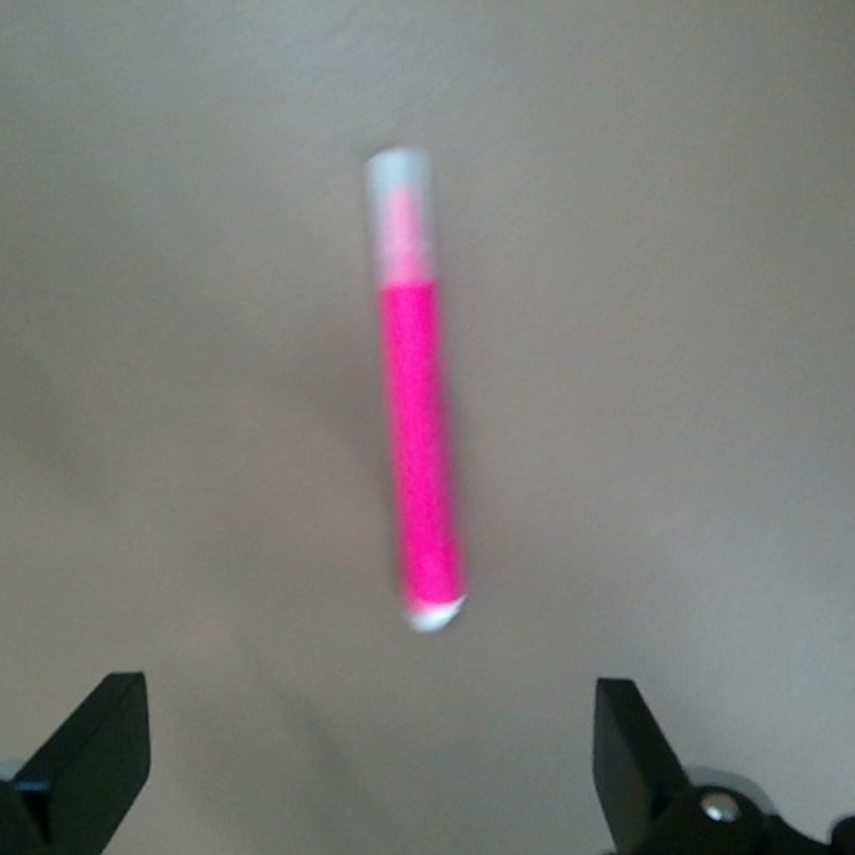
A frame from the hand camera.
Prompt: What's the along-axis gap between the gripper tips and the magenta pen seen at [414, 448], in cm? Answer in JSON.
Response: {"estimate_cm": 5.2}

Prompt: What's the forward offset of the tape seen at [262, 674] from the fingertips along the tool axis, in cm? Answer in JSON.
Response: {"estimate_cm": null}

